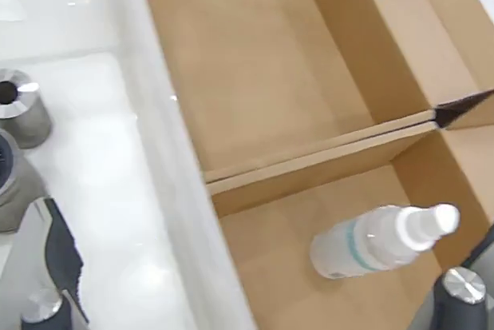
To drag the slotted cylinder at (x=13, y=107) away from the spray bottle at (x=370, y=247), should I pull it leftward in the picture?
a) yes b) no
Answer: a)
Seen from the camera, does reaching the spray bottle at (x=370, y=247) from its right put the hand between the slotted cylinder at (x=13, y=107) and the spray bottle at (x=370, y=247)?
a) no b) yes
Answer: a)
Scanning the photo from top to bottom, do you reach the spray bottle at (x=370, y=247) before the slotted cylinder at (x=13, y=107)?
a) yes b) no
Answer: b)
